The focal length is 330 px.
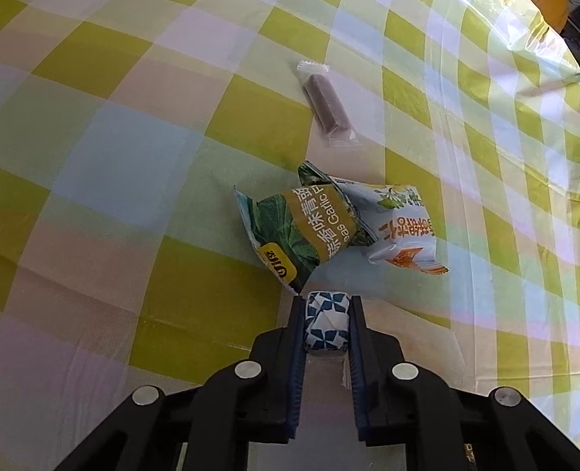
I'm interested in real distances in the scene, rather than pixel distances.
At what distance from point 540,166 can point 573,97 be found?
202 millimetres

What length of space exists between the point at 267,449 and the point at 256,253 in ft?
0.271

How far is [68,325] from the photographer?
4.02 inches

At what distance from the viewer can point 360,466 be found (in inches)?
4.98

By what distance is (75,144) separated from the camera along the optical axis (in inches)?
4.97

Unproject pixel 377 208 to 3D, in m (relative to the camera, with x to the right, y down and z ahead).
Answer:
(0.041, -0.013, 0.152)

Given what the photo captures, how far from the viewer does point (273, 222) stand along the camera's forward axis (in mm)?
137

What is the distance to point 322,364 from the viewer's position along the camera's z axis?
0.462 feet

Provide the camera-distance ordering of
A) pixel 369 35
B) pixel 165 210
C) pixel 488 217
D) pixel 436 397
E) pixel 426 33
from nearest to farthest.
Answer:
pixel 436 397, pixel 165 210, pixel 488 217, pixel 369 35, pixel 426 33

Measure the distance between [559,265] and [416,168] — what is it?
0.834ft

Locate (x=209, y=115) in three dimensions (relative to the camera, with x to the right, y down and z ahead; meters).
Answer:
(-0.044, -0.063, 0.164)

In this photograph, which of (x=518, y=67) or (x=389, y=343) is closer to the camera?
(x=389, y=343)

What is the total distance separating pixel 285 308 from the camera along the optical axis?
144 mm

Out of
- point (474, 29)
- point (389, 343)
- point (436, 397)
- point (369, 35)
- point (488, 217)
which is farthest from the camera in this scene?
point (474, 29)

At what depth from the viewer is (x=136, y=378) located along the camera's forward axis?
4.20 inches

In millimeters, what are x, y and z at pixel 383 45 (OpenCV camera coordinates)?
(89, -190, 283)

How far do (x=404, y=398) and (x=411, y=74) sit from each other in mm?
310

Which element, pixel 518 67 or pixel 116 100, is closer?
pixel 116 100

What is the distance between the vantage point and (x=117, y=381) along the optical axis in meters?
0.103

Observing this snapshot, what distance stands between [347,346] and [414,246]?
2.78 inches

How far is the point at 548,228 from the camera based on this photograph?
312 millimetres

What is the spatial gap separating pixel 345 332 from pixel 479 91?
0.382 m

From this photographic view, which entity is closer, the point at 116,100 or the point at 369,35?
the point at 116,100
